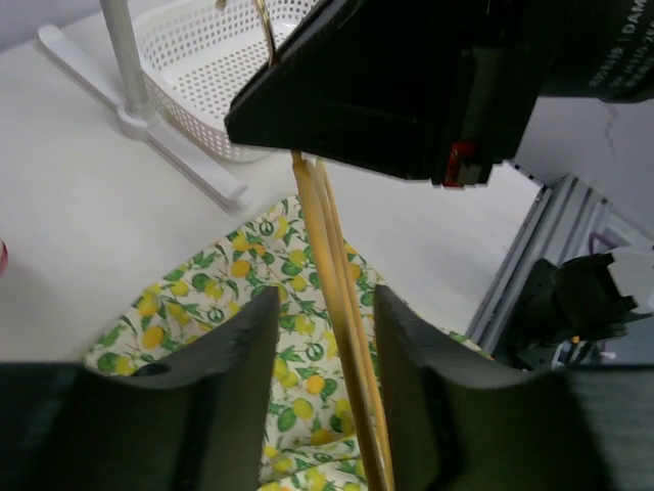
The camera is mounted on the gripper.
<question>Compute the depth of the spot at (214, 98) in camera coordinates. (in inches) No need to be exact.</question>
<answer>Approx. 23 in.</answer>
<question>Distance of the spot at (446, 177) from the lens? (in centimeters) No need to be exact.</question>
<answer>Approx. 14 cm.</answer>
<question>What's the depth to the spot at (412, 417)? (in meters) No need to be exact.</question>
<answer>Approx. 0.08 m.</answer>
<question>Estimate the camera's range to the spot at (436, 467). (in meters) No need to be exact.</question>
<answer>Approx. 0.07 m.</answer>
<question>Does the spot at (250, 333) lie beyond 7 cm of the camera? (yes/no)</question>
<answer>Yes.</answer>
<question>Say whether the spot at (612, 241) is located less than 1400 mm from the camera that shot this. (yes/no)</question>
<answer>Yes.</answer>
